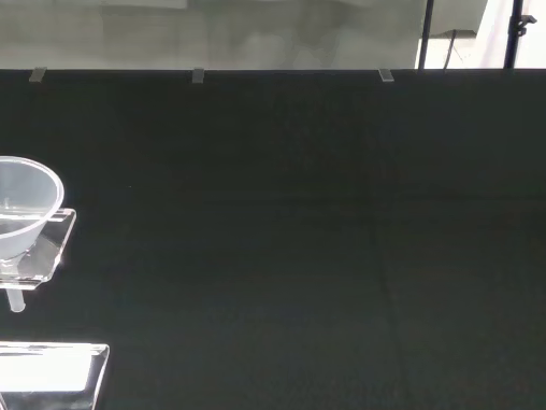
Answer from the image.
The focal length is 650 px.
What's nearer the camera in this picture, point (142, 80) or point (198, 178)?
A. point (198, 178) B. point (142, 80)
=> A
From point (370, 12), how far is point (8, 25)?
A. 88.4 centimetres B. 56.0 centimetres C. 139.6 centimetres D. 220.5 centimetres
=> B
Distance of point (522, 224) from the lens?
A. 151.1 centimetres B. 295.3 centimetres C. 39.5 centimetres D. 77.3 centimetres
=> D
